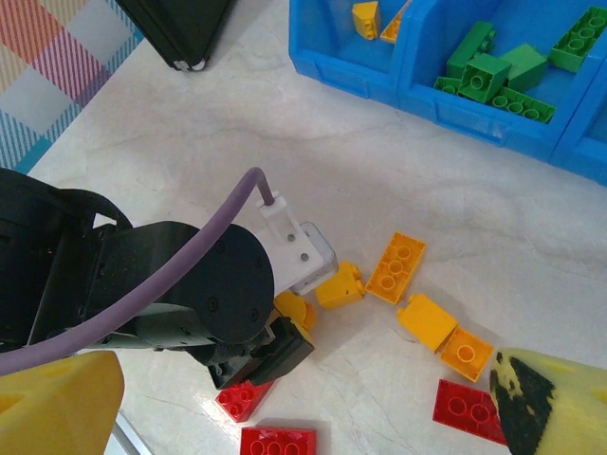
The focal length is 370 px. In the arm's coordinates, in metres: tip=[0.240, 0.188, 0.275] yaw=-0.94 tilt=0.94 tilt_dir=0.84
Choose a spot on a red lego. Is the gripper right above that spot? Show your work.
Red lego: pixel (465, 408)
Going straight down, the gripper lands at: (391, 397)
Error right in the picture ≈ 0.055 m
Error up in the picture ≈ -0.009 m
Picture right, in the arm's axes = (cos(yaw), sin(yaw)) = (cos(-0.94), sin(-0.94)) = (0.590, -0.808)
Picture up, in the arm's axes = (-sin(yaw), cos(yaw)) = (0.808, 0.590)
Move = error right · picture right + error up · picture up = 0.055 · (0.590, -0.808) + (-0.009) · (0.808, 0.590) = (0.025, -0.050) m
Goal = tip + move = (0.240, 0.188) + (0.025, -0.050) = (0.265, 0.138) m
Length of the move = √(0.025² + (-0.050)²) = 0.056 m
Lined up (within 0.02 m)? 0.056 ≥ 0.02, so no
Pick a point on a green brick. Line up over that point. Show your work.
Green brick: pixel (477, 42)
Going straight down, the gripper lands at: (391, 397)
Error right in the picture ≈ 0.133 m
Error up in the picture ≈ 0.340 m
Picture right, in the arm's axes = (cos(yaw), sin(yaw)) = (cos(-0.94), sin(-0.94)) = (0.590, -0.808)
Picture up, in the arm's axes = (-sin(yaw), cos(yaw)) = (0.808, 0.590)
Move = error right · picture right + error up · picture up = 0.133 · (0.590, -0.808) + 0.340 · (0.808, 0.590) = (0.353, 0.093) m
Goal = tip + move = (0.240, 0.188) + (0.353, 0.093) = (0.593, 0.281) m
Length of the move = √(0.353² + 0.093²) = 0.365 m
Lined up to begin with (within 0.02 m)? 0.365 ≥ 0.02, so no
